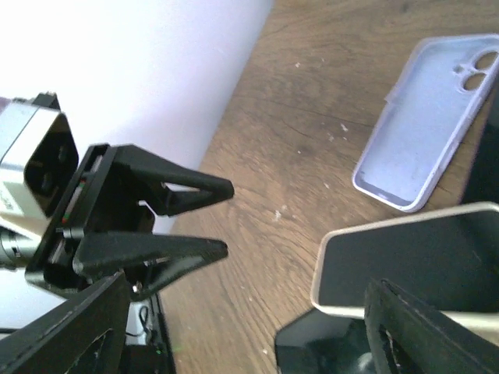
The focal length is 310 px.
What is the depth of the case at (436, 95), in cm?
25.3
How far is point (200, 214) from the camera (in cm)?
62.3
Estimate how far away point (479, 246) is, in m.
0.190
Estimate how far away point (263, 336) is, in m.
0.360
